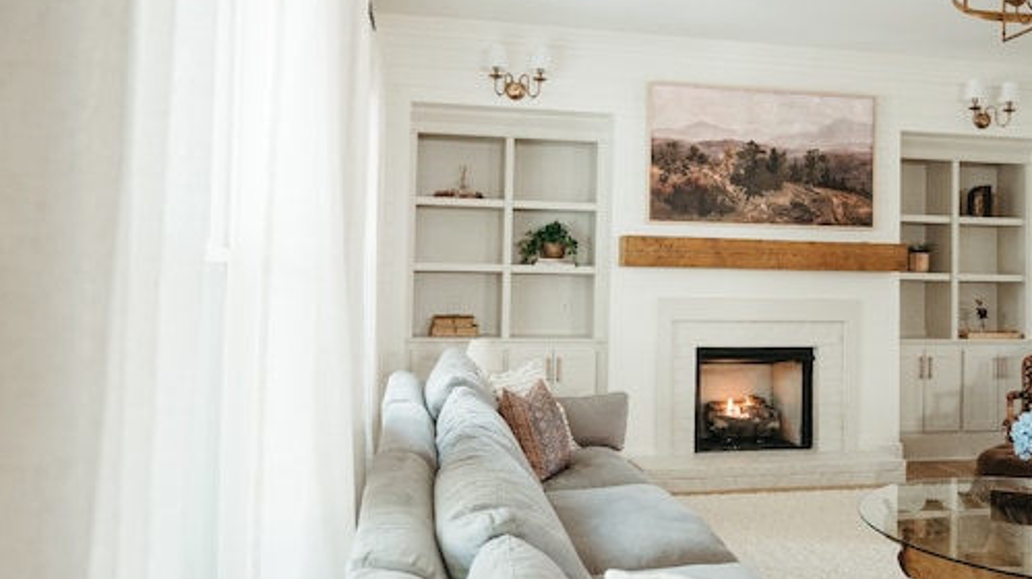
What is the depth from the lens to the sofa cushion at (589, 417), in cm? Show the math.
Edges: (558, 399), (629, 399)
Actual size across the line of sight ≈ 34.7 cm
Size in the image = 629 - 558 = 71 px
Focal length ≈ 830 px
Depth = focal length · actual size / size in the image = 830 · 34.7 / 71 = 405.6 cm
